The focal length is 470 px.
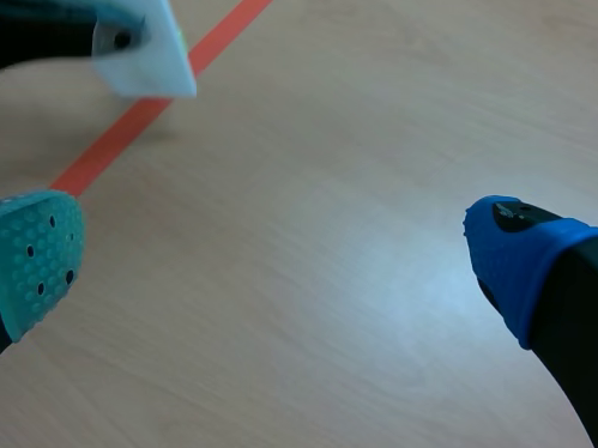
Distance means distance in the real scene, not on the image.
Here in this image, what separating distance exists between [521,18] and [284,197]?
282mm

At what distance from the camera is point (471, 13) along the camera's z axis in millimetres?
403

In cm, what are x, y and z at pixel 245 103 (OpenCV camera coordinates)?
(-4.0, -9.0, 34.9)

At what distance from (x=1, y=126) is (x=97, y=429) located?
0.216m

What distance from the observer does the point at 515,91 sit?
36.9cm

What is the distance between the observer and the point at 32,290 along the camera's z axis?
0.096m

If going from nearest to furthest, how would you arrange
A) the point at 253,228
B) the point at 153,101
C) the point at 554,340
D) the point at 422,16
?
the point at 554,340 < the point at 253,228 < the point at 153,101 < the point at 422,16

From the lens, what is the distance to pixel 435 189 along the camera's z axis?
0.329 m

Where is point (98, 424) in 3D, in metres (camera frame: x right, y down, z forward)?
(-0.107, 0.108, 0.259)

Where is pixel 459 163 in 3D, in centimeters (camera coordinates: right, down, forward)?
(11.8, -4.5, 33.9)

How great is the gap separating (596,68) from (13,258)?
0.451 m

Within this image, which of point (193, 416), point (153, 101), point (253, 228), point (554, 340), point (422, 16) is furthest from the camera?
point (422, 16)

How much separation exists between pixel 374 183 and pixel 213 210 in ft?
0.367

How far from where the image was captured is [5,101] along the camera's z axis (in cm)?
33.7

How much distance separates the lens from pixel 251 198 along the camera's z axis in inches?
12.55

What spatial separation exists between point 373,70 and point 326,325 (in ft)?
0.680

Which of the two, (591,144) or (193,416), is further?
(591,144)

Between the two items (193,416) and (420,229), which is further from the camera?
(420,229)

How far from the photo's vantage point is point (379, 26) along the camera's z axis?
38.9 cm

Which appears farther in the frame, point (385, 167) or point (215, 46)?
point (215, 46)

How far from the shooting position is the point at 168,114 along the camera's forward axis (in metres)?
0.341

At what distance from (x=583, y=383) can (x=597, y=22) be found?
453mm

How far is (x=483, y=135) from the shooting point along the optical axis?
0.350 meters
